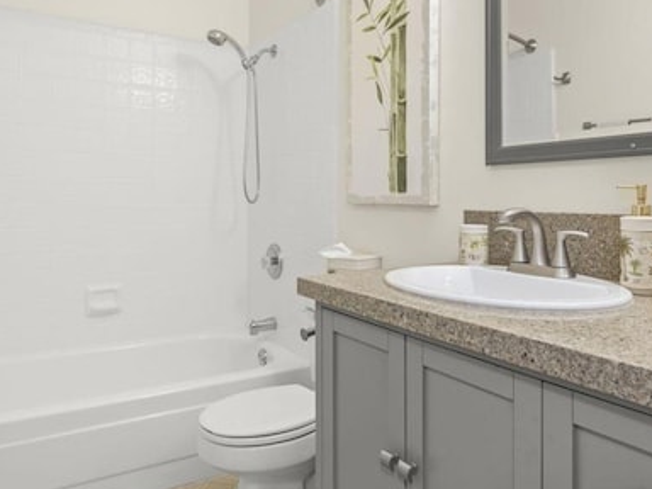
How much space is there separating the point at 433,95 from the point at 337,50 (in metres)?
0.62

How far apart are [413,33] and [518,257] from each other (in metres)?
0.84

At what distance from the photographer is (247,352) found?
279 cm

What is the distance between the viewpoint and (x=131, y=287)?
2670 millimetres

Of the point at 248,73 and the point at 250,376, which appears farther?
the point at 248,73

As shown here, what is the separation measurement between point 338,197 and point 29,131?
1.50 meters

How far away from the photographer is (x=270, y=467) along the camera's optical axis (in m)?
1.63

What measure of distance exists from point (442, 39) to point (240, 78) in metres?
1.59

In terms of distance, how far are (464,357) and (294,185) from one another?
5.57 ft

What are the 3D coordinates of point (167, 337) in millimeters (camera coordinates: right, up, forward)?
(-841, -481, 2776)

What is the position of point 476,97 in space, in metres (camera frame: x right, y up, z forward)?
(0.45, 0.44, 1.50)

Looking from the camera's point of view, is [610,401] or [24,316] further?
[24,316]

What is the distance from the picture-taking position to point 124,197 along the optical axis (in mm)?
2623

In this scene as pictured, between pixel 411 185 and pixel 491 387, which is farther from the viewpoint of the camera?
pixel 411 185

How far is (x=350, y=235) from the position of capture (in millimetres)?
2076

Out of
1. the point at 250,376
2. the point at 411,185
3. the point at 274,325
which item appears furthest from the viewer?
the point at 274,325

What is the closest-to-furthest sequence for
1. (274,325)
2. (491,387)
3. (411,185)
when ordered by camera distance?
(491,387), (411,185), (274,325)

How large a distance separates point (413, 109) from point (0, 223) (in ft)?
6.31

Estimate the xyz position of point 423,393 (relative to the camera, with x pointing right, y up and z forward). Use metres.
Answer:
(0.18, -0.26, 0.96)

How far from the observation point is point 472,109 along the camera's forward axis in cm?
152

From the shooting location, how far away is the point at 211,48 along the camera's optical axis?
2.80m

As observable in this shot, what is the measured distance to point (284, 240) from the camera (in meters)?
2.57

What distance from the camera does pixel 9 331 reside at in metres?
2.39
